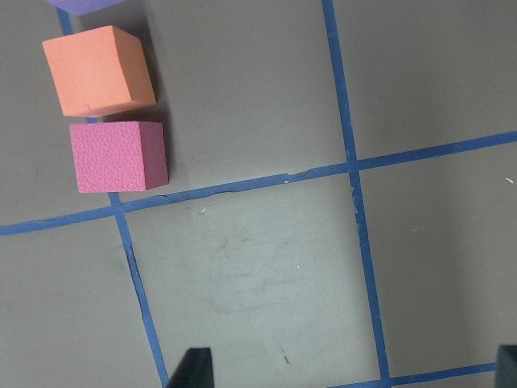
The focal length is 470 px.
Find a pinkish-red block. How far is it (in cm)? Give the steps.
Location: (121, 156)
Edge pixels: (117, 122), (120, 191)
Size in the image = √((120 − 117)² + (191 − 122)²) = 69 px
Physical size ≈ 5.8 cm
Distance from the camera = focal length × physical size ÷ size in the image = 470 × 5.8 ÷ 69 = 39.5 cm
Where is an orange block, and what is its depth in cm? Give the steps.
Location: (98, 65)
Edge pixels: (54, 83), (144, 62)
Size in the image = √((144 − 54)² + (83 − 62)²) = 92 px
Physical size ≈ 7.8 cm
Distance from the camera = focal length × physical size ÷ size in the image = 470 × 7.8 ÷ 92 = 39.8 cm
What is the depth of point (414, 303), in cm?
49.0
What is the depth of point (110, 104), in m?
0.392
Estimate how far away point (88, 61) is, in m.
0.384
